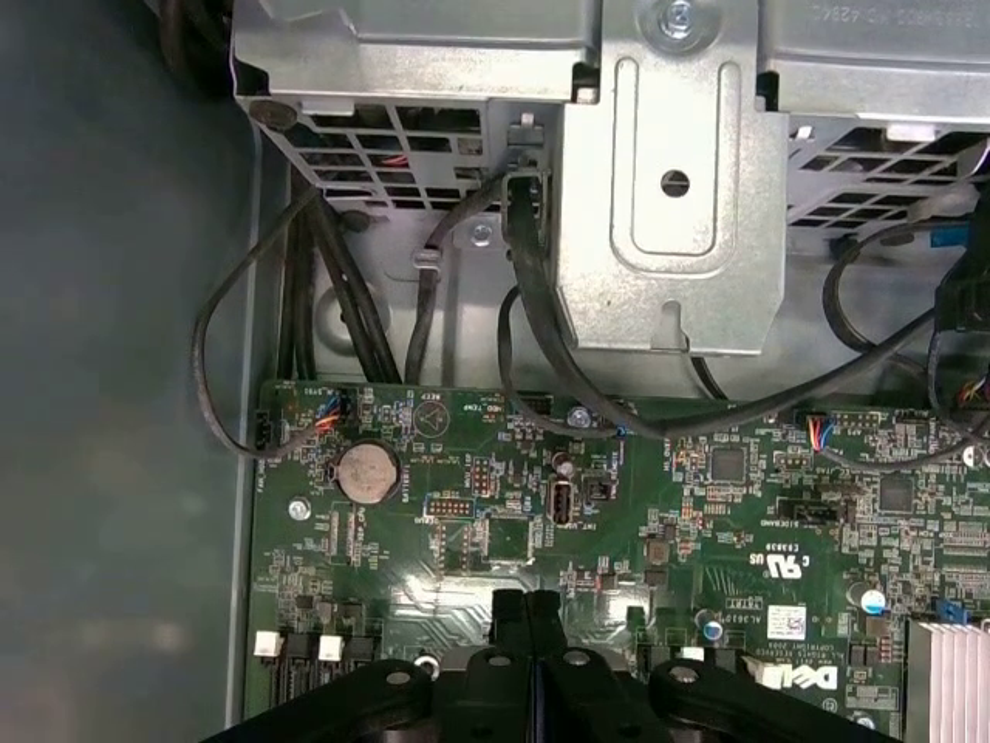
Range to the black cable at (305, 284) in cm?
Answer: approximately 22.7 centimeters
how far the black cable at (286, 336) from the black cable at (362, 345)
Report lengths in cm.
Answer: approximately 2.9 centimeters
